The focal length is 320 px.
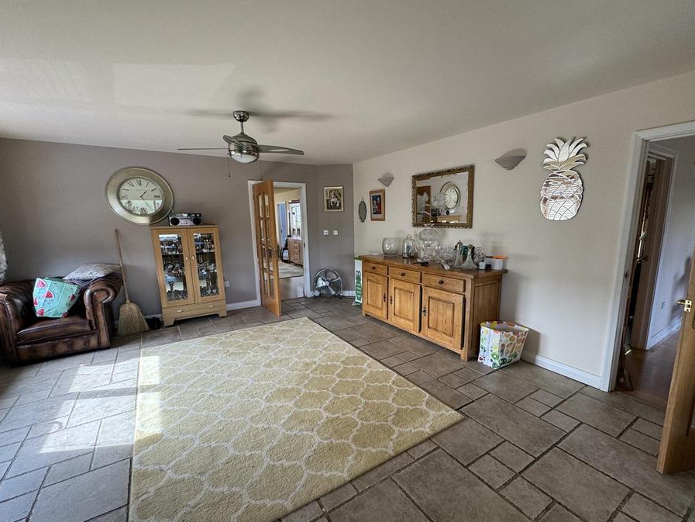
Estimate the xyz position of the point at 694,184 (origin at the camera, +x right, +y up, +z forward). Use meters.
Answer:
(3.73, 0.81, 3.21)

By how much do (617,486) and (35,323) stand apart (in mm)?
5101

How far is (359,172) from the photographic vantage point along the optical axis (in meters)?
5.48

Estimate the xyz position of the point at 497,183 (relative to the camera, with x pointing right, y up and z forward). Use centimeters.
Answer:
(158, 80, 327)

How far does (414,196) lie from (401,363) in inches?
90.0

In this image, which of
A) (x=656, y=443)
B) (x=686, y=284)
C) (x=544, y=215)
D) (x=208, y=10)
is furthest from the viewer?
(x=686, y=284)

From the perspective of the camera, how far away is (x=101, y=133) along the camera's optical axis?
362cm

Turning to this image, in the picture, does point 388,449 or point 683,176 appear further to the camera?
point 683,176

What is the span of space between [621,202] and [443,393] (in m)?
2.07

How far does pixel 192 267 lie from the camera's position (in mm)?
4574

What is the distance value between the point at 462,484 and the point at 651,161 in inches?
141

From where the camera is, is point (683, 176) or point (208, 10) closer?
point (208, 10)

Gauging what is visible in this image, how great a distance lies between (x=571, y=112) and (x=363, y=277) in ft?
9.60

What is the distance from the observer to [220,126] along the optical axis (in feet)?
11.0

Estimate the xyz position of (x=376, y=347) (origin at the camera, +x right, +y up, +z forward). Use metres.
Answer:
(0.34, -0.99, 3.53)

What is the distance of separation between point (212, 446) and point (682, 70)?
12.9 feet

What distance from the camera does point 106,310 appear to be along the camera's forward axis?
145 inches

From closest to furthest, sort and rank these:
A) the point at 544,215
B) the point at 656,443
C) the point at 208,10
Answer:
the point at 208,10 < the point at 656,443 < the point at 544,215

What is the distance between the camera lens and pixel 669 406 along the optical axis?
5.35ft

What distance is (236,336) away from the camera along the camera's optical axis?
4.00m

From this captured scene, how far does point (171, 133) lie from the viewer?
359 cm

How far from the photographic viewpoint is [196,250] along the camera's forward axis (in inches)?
180

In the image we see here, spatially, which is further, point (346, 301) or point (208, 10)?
point (346, 301)
